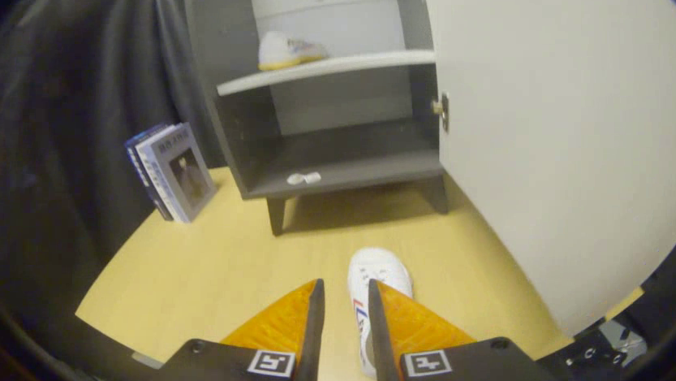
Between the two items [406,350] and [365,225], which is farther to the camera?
[365,225]

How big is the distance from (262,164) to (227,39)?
288 millimetres

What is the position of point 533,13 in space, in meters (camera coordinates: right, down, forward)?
(0.145, -0.152, 0.112)

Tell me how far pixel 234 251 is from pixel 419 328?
1.605 feet

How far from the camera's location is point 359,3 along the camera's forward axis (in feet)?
1.529

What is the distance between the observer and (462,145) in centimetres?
32.4

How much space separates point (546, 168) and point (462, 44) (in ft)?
0.627

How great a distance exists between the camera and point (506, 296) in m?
0.301

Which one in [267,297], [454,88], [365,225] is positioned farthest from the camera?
[365,225]

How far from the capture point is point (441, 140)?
392 millimetres

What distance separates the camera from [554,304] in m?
0.159

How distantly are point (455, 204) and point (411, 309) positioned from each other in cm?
45.1

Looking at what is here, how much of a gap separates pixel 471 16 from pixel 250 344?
0.345 metres

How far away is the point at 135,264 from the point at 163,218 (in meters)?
0.208

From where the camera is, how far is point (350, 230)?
508mm

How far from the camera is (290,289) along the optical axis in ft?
1.321

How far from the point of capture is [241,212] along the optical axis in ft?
2.070

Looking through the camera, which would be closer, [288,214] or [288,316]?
[288,316]

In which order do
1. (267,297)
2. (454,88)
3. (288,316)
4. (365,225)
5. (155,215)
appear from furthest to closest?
(155,215), (365,225), (267,297), (454,88), (288,316)

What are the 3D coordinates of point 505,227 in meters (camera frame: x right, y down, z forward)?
(0.184, 0.050, 0.250)

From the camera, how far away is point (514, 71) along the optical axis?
0.173m

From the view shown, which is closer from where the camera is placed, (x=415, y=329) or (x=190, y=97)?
(x=415, y=329)

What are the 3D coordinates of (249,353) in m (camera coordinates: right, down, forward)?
(-0.030, 0.062, 0.068)
